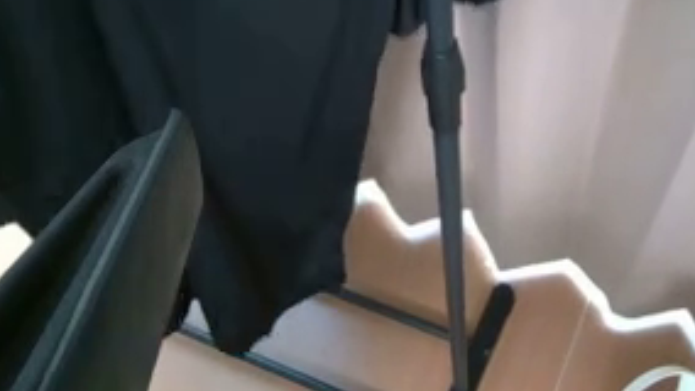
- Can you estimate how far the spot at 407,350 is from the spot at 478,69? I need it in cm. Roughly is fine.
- About 56 centimeters.
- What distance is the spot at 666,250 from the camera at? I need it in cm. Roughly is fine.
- About 106 centimeters.
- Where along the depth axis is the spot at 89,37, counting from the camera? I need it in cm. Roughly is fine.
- About 73 centimeters.
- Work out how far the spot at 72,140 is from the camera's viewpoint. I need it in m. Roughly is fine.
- About 0.78 meters.
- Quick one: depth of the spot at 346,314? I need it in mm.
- About 1349 millimeters.
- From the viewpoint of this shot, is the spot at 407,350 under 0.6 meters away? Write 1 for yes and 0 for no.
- 0
